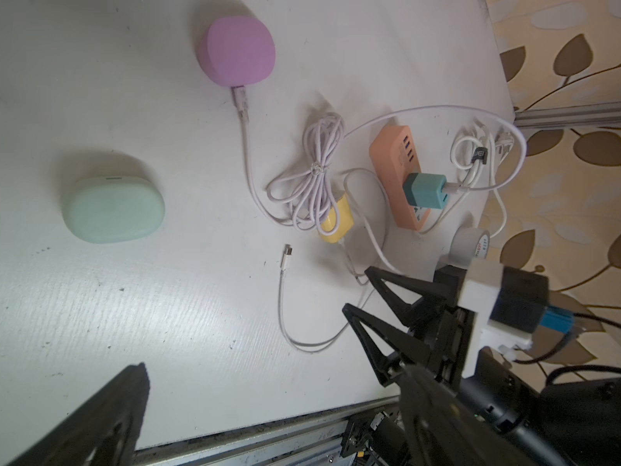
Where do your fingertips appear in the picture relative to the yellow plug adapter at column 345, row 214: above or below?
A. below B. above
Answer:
A
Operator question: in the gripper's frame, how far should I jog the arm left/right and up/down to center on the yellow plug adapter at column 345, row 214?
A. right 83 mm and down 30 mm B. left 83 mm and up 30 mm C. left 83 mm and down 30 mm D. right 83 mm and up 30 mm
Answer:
A
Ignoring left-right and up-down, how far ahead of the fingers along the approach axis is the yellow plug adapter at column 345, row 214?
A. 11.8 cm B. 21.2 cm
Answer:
B
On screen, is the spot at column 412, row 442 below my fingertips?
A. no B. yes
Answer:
B
